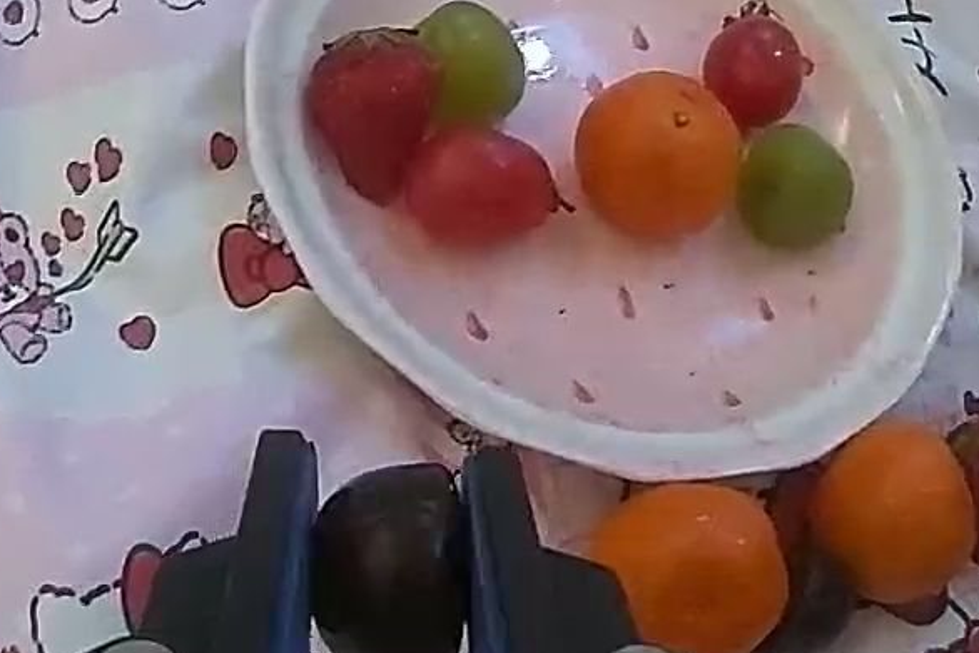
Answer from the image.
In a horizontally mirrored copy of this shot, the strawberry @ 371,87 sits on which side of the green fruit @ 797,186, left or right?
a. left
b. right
b
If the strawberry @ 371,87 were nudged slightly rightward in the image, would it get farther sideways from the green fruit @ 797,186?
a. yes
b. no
b
